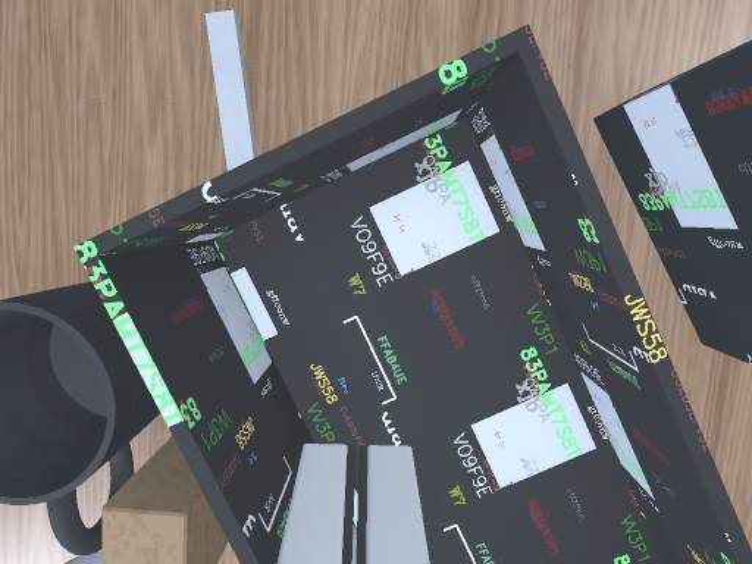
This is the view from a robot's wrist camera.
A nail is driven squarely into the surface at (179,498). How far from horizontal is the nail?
0 degrees.
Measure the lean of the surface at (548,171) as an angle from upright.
0 degrees.
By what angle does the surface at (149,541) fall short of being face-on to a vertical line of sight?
0 degrees.
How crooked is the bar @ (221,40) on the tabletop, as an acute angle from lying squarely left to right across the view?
83 degrees.
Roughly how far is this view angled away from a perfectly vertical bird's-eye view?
7 degrees.
